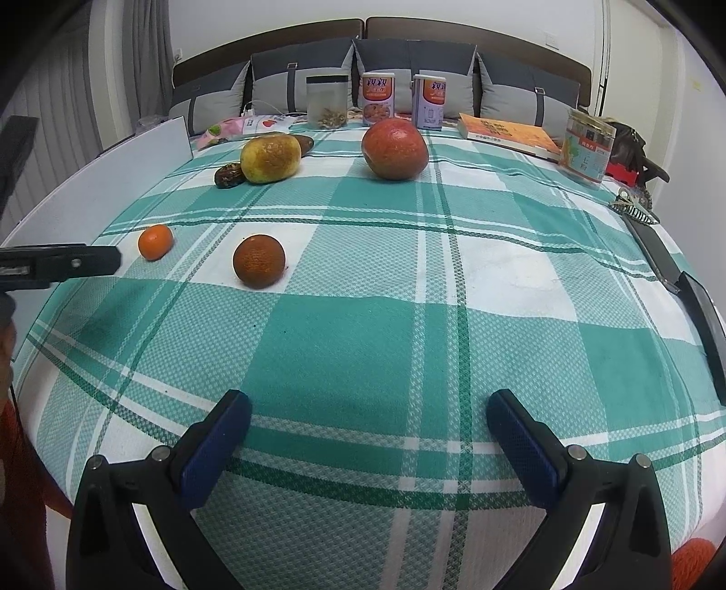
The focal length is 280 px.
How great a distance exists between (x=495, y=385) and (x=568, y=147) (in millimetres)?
465

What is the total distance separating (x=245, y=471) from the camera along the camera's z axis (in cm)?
8.9

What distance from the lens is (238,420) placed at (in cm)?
9.4

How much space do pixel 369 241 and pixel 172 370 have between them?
0.483ft

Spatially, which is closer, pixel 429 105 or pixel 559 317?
pixel 559 317

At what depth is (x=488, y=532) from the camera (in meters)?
0.072

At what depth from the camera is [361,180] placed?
0.263 meters

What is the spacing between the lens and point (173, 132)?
34.1cm

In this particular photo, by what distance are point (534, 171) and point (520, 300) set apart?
31.2 centimetres

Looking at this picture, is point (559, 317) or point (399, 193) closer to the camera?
point (559, 317)

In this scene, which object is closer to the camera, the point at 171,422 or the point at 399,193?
the point at 171,422

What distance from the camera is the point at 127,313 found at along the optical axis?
0.145 m

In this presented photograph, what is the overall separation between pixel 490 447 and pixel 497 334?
60mm

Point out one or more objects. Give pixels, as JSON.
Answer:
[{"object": "printed clear box", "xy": [587, 146]}]

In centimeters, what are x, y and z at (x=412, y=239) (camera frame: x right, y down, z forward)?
(3.2, -5.1, 18.9)

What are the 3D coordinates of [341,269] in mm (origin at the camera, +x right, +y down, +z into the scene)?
(-15, -25, 167)

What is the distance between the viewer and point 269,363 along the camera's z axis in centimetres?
12.3

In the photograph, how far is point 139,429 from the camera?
94 mm
